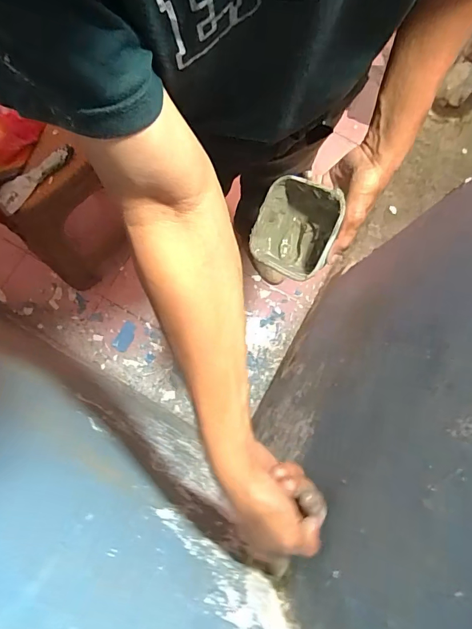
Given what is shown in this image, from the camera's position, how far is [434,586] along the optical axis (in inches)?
9.80

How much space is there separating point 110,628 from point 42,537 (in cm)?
8.1

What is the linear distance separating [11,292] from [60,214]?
480 mm

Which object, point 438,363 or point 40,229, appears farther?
point 40,229

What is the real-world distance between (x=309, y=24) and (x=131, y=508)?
0.452m

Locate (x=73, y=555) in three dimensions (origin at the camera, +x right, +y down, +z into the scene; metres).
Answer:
(-0.109, 0.160, 0.275)

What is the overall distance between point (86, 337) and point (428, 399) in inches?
43.01

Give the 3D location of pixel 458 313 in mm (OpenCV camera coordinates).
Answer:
(209, -1, 402)

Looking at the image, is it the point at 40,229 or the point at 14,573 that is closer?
the point at 14,573

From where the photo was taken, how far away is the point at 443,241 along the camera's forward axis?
531 mm

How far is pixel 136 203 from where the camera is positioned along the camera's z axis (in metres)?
0.312

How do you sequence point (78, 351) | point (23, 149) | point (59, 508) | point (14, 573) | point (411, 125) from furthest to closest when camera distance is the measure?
1. point (78, 351)
2. point (23, 149)
3. point (411, 125)
4. point (59, 508)
5. point (14, 573)

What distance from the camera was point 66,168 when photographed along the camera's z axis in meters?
0.863

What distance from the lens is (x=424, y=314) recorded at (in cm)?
47.1

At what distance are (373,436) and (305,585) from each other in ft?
0.494

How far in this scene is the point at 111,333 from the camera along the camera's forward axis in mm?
1271

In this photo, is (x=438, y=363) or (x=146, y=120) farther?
(x=438, y=363)

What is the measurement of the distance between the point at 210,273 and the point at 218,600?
0.871 feet

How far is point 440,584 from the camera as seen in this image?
24.5 cm

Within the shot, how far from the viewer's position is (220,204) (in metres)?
0.351

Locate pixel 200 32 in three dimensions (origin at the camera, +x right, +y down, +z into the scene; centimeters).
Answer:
(-2.4, -18.6, 26.2)

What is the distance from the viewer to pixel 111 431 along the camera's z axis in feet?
2.071

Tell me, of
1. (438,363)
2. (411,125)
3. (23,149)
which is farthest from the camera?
(23,149)
